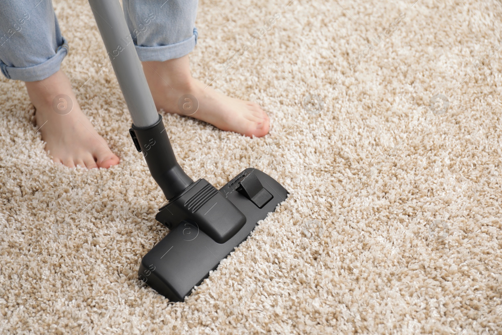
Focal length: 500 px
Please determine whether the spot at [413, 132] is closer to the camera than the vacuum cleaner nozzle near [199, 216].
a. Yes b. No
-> b.
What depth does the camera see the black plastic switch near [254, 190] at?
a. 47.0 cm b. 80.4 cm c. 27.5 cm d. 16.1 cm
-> b.
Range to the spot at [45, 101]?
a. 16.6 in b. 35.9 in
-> b.
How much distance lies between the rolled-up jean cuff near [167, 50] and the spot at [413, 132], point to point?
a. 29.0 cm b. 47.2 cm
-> b.
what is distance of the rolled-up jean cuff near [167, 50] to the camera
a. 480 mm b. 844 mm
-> b.
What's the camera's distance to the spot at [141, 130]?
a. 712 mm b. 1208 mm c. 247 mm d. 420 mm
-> a.
